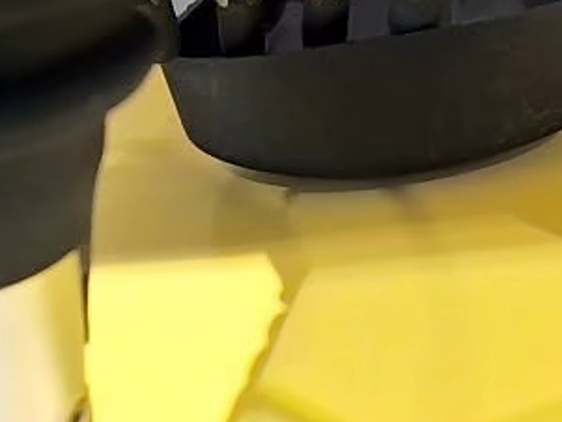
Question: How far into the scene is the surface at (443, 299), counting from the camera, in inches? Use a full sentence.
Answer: From where the picture was taken, the surface at (443, 299) is about 5.0 inches away.

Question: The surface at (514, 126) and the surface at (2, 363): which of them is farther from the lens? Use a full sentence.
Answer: Of the surface at (514, 126) and the surface at (2, 363), the more distant from the viewpoint is the surface at (514, 126).

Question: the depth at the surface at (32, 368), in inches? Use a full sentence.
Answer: The image puts the surface at (32, 368) at a depth of 2.8 inches.

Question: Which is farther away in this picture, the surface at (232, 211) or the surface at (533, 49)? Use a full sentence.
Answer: Measured from the camera, the farther of the surface at (232, 211) and the surface at (533, 49) is the surface at (232, 211).

